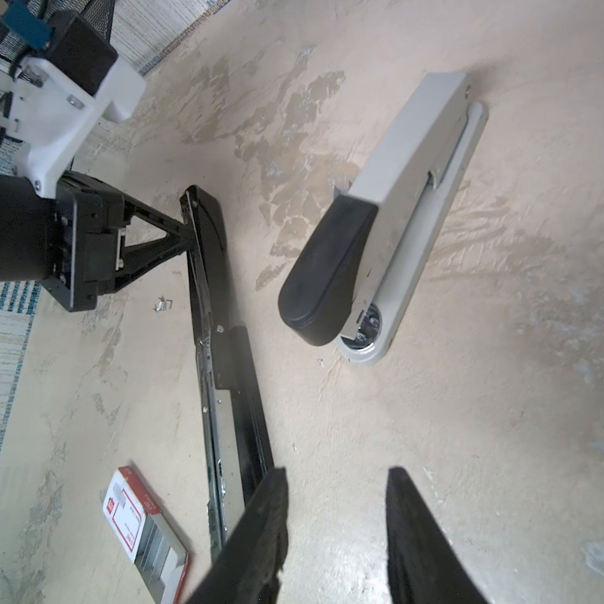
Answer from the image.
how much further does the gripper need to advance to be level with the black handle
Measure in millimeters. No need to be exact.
79
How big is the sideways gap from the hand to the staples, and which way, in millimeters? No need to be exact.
134 to the left
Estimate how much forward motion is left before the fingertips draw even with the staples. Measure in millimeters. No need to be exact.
91
